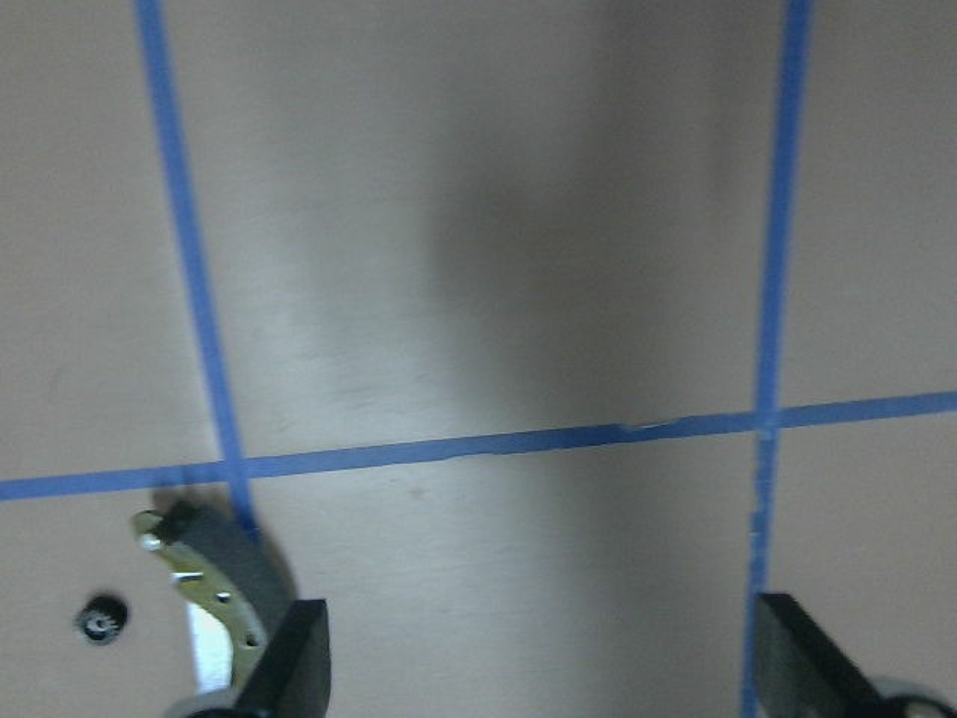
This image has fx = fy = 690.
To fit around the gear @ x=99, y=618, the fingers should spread 2.0 cm.
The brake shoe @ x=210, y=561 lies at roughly 29.1 cm from the camera.
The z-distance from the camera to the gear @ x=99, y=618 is 32.2 cm.
